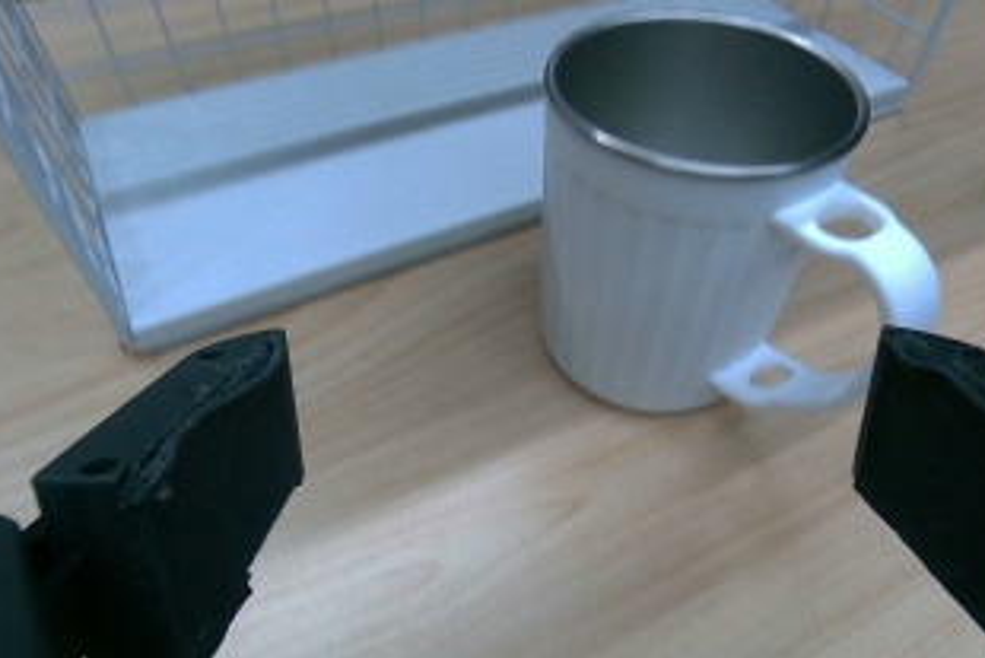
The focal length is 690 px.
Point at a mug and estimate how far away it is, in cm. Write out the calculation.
Pixel: (684, 239)
Opposite edges: (544, 212), (891, 212)
Size in pixels = 891 − 544 = 347 px
Physical size ≈ 9.1 cm
Depth = focal length × physical size / size in pixels = 690 × 9.1 / 347 = 18.1 cm
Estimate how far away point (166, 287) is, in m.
0.252
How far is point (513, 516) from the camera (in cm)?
21.3
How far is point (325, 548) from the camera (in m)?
0.205
